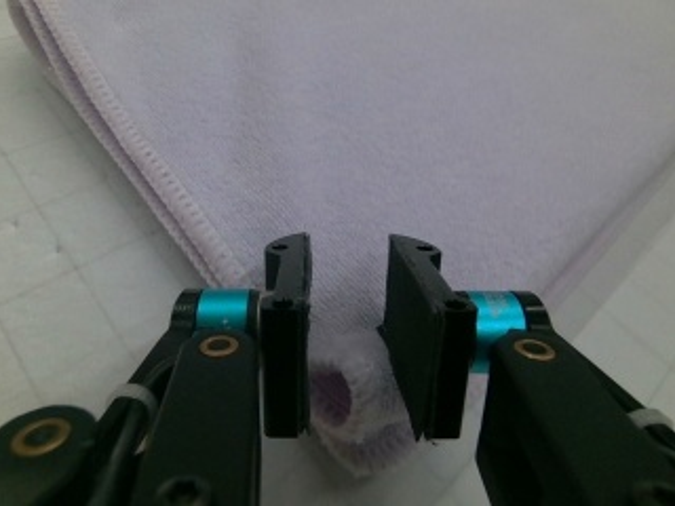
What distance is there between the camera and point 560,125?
0.193 metres

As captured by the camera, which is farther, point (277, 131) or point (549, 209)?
point (549, 209)

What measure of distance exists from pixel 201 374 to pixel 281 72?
128mm

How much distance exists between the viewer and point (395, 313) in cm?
9.2

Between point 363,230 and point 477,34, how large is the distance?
14.6cm

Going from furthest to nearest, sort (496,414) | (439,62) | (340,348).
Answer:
(439,62) > (340,348) > (496,414)

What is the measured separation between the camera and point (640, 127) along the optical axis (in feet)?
0.689

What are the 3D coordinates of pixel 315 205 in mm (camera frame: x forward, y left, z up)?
(125, 6, 13)

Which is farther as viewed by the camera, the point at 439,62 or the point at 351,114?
the point at 439,62

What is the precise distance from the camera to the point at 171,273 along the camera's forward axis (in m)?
0.113

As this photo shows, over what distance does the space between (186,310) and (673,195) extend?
0.200 metres

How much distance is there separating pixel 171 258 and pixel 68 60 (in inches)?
2.49

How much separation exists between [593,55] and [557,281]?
0.159m

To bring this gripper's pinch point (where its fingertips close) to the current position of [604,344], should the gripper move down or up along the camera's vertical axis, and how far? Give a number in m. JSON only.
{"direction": "down", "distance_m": 0.019}

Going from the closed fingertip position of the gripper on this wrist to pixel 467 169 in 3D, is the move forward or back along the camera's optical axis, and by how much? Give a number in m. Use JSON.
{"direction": "forward", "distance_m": 0.048}

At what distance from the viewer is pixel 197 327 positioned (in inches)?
2.99

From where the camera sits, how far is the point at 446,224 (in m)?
0.137

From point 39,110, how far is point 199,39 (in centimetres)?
5.9

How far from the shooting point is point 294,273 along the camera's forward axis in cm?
8.0

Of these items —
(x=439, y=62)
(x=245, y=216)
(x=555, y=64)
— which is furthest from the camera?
(x=555, y=64)

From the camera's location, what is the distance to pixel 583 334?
0.458 ft

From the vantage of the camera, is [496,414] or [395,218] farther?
[395,218]

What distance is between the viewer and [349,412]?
0.087 m

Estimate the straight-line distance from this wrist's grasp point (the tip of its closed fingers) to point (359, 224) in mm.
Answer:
20

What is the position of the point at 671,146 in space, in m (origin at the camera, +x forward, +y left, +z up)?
(0.207, -0.143, 0.046)

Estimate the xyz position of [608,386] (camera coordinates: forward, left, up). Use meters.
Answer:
(0.070, -0.039, -0.020)

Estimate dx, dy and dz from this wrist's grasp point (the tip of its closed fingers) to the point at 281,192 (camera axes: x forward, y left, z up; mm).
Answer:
(10, 16, 24)
